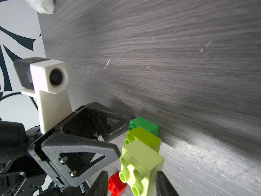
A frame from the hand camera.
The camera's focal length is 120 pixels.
Estimate the straight-line distance from the gripper tips to the palest brick at [143, 157].
=> 1.5 cm
